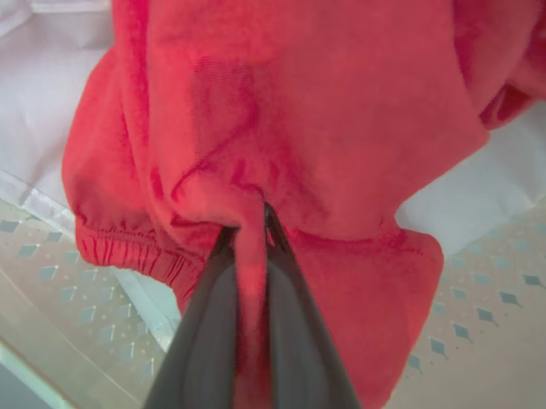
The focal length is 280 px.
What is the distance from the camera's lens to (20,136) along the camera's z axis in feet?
0.313

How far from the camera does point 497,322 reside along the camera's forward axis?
12.9cm

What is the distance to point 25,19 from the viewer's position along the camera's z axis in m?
0.081

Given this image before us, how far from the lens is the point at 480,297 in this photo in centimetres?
14.1

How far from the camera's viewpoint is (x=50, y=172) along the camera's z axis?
0.108 m

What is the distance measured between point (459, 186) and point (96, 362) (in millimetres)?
200

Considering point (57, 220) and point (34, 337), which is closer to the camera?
point (34, 337)

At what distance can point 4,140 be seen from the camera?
0.092 metres

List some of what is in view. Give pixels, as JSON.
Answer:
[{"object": "red clothing", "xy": [313, 113]}]

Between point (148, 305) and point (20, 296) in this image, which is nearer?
point (20, 296)

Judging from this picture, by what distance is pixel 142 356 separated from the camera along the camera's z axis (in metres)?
0.124

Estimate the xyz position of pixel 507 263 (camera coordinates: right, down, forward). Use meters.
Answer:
(0.115, 0.029, 0.144)

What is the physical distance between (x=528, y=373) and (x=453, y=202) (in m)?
0.087

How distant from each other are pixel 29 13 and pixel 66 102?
0.106 feet

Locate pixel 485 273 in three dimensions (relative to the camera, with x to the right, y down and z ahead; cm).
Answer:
(10.7, 3.5, 14.8)

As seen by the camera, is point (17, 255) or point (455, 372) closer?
point (17, 255)

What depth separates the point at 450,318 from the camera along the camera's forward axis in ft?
0.471
